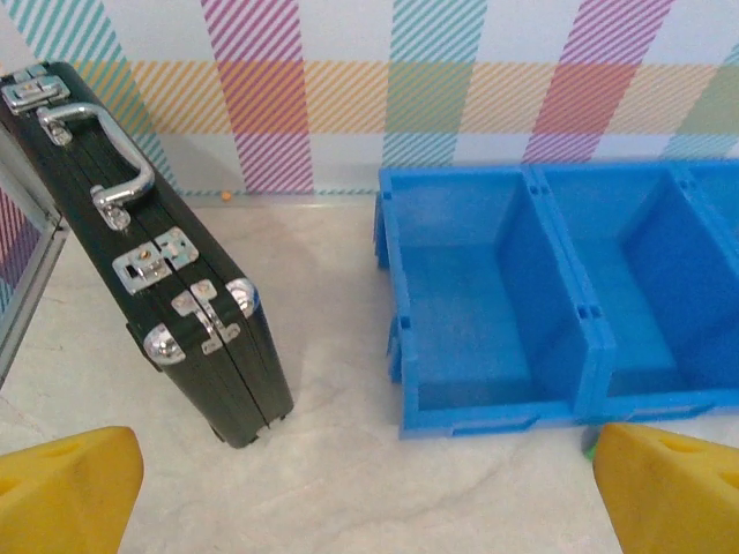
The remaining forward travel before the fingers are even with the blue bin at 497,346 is 0.313 m.
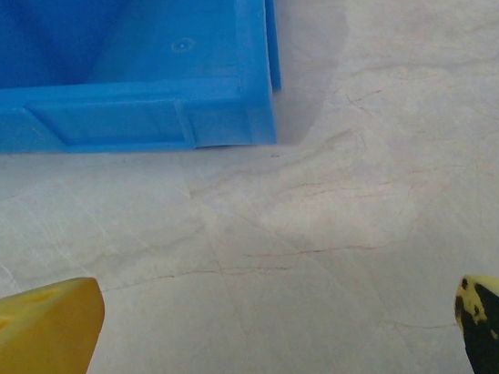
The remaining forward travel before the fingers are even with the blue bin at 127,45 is 0.214 m.
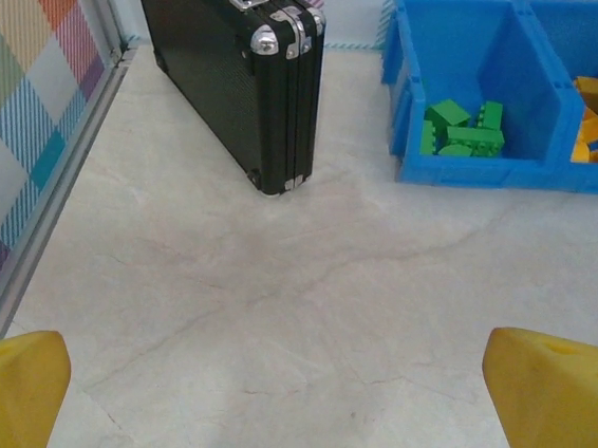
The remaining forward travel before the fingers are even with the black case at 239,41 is 0.272 m.
